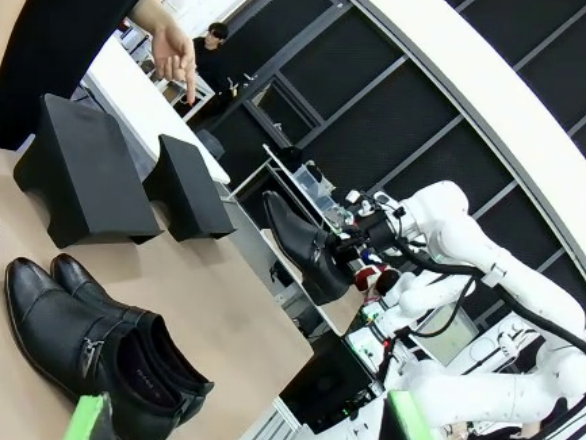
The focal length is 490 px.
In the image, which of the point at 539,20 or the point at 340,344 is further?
the point at 539,20

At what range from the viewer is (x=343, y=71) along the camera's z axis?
14.430 ft

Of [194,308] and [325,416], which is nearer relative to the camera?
[194,308]

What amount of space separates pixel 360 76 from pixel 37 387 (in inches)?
168.88

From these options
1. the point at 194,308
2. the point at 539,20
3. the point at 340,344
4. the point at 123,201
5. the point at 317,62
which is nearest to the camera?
the point at 123,201

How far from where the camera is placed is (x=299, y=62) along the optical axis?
4.494m

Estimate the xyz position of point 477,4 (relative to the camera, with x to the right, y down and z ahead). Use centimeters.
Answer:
(165.3, -193.2, 389.7)

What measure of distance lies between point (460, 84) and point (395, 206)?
3402mm

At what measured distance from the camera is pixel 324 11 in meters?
4.375

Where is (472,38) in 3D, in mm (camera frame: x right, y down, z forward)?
(1592, -1610, 3945)

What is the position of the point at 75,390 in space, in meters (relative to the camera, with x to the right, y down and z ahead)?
(-0.227, 0.176, 0.456)

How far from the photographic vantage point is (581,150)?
3659mm

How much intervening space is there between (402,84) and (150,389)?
4.240 m

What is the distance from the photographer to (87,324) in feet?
1.569

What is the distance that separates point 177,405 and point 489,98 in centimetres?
410.7

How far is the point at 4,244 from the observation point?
1.829 ft

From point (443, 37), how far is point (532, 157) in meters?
1.287

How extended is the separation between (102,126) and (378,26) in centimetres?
396.3

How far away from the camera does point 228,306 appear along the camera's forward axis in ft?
3.324

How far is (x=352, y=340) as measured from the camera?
2.125 meters

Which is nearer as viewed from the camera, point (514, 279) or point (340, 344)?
point (514, 279)

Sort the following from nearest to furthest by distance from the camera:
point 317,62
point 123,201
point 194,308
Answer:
point 123,201, point 194,308, point 317,62

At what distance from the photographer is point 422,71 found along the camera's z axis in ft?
13.903
